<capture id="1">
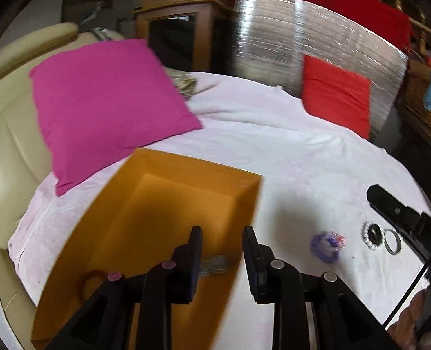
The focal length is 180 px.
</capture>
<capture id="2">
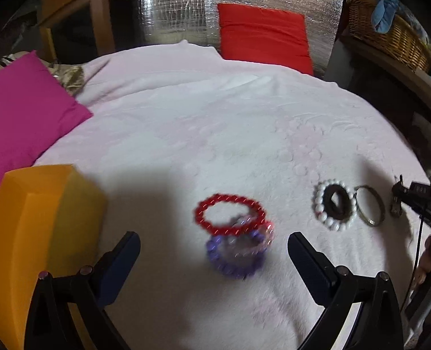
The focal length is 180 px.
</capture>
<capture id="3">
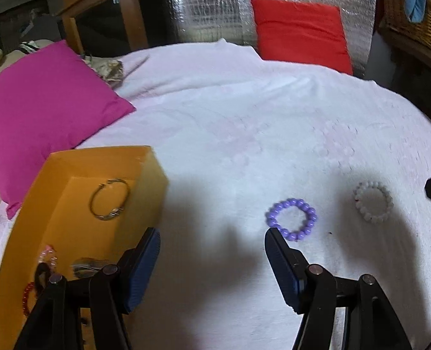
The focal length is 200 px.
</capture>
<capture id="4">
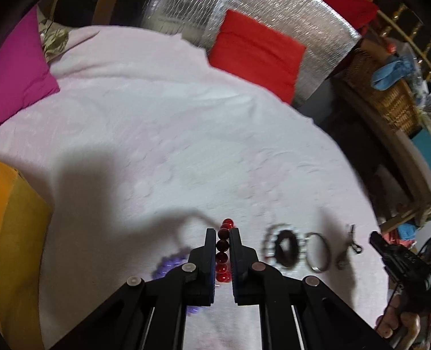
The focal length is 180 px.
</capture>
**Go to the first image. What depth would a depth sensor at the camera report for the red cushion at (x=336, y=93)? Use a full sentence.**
The red cushion at (x=336, y=93) sits 634 millimetres from the camera.

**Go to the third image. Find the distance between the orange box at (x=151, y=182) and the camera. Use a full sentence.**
The distance between the lens and the orange box at (x=151, y=182) is 191 millimetres.

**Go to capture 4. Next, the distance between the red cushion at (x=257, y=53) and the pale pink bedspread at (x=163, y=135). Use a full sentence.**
The distance from the red cushion at (x=257, y=53) to the pale pink bedspread at (x=163, y=135) is 600 millimetres.

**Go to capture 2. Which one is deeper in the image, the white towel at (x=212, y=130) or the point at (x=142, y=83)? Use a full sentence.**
Seen from the camera, of the point at (x=142, y=83) and the white towel at (x=212, y=130) the further one is the point at (x=142, y=83).

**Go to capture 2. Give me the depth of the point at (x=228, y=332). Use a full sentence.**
The point at (x=228, y=332) has a depth from the camera of 96 millimetres.

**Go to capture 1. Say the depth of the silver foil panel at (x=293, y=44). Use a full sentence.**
The distance from the camera to the silver foil panel at (x=293, y=44) is 679 millimetres.

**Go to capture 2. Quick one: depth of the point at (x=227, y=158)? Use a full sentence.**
The image puts the point at (x=227, y=158) at a depth of 207 millimetres.

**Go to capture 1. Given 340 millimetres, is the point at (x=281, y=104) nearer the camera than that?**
Nope.

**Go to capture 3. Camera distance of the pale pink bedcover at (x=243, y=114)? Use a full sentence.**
The camera is separated from the pale pink bedcover at (x=243, y=114) by 330 millimetres.

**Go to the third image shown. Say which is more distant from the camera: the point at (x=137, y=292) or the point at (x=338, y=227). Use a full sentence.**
As for the point at (x=137, y=292) and the point at (x=338, y=227), the farther away is the point at (x=338, y=227).

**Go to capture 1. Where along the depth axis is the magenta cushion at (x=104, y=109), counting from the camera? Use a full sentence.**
From the look of it, the magenta cushion at (x=104, y=109) is 295 millimetres from the camera.

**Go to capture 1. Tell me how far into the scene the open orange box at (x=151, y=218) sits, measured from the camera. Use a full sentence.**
The camera is separated from the open orange box at (x=151, y=218) by 244 millimetres.

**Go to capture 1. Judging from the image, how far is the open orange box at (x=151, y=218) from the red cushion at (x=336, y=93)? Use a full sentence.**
A string stretched from the open orange box at (x=151, y=218) to the red cushion at (x=336, y=93) would measure 894 millimetres.

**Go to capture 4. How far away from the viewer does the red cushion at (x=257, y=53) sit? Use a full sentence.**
The camera is separated from the red cushion at (x=257, y=53) by 561 millimetres.

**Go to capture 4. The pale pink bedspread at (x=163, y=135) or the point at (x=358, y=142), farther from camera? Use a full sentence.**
Given the pale pink bedspread at (x=163, y=135) and the point at (x=358, y=142), the farther one from the lens is the point at (x=358, y=142).

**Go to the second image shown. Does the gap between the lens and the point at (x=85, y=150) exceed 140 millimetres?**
Yep.

